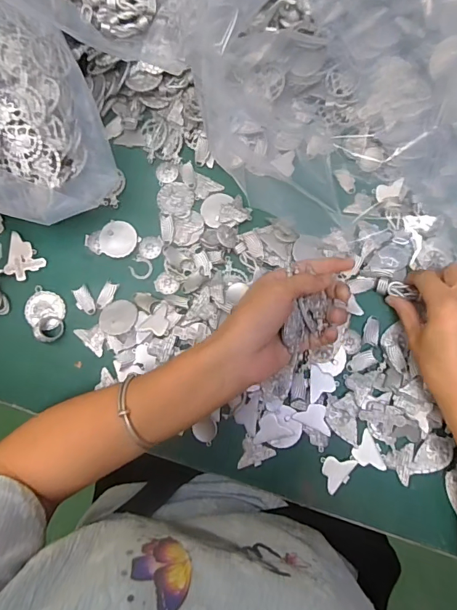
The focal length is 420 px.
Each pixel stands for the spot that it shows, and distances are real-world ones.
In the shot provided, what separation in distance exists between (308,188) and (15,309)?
315 mm

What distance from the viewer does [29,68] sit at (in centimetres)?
34.4

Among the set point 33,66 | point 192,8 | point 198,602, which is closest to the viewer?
point 198,602

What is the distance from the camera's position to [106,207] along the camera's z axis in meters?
0.427

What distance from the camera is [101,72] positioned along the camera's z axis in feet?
1.393

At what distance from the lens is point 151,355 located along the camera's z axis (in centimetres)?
39.2

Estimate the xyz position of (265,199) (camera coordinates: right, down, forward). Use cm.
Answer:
(3.7, -10.7, 42.6)

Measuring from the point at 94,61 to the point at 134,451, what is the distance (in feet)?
1.229

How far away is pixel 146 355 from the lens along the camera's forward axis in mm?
392

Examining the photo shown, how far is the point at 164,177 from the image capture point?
430 mm

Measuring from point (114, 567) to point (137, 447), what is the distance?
0.094 metres

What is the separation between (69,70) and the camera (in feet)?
1.159

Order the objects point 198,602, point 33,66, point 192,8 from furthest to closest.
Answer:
point 192,8 → point 33,66 → point 198,602

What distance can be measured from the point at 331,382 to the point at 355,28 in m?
0.321

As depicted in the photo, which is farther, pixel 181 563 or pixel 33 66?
pixel 33 66

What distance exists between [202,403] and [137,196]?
0.750 feet

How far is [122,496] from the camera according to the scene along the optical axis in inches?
18.57

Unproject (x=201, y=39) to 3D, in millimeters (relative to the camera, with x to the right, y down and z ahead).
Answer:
(-26, -254, 401)

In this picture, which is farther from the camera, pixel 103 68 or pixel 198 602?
pixel 103 68

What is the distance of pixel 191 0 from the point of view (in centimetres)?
39.7

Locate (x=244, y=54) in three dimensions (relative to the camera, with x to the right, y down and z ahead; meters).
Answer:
(0.015, -0.235, 0.393)

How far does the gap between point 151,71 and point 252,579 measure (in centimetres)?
44.0

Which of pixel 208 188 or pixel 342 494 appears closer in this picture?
pixel 342 494
